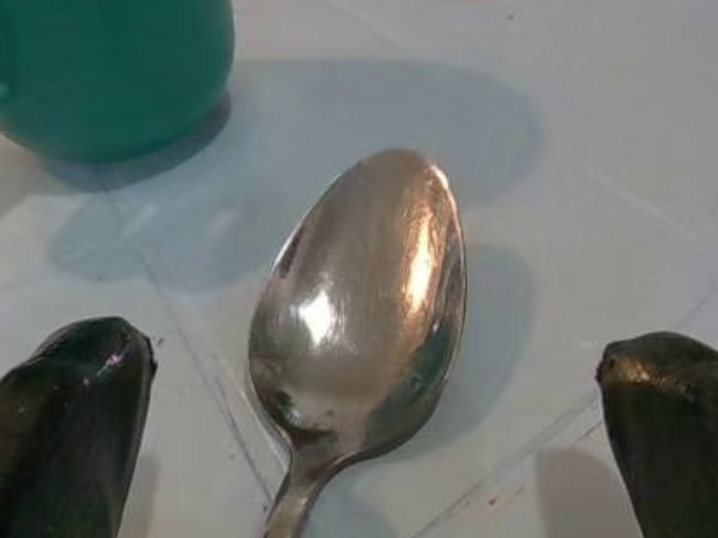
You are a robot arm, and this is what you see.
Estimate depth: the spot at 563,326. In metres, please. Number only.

0.147

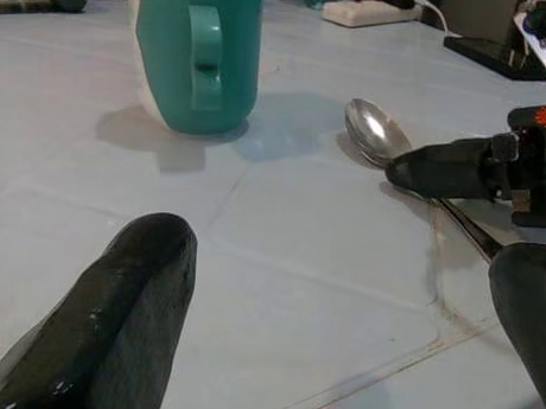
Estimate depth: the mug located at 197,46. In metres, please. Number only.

0.269

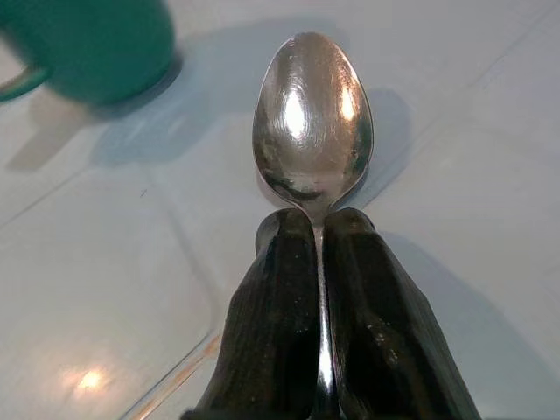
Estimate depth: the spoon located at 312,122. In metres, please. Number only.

0.115

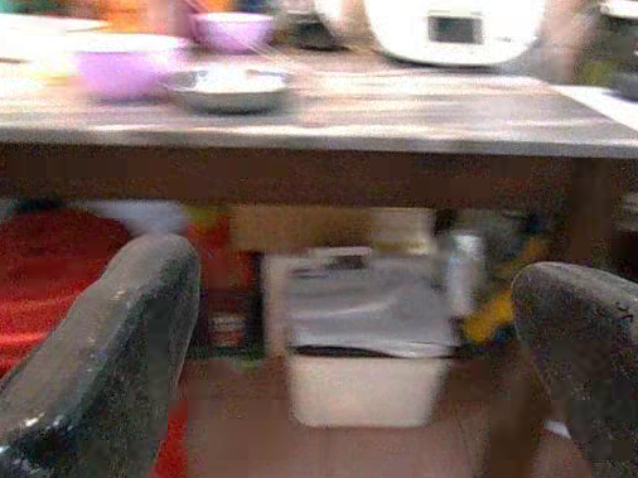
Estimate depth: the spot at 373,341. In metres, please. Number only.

0.954

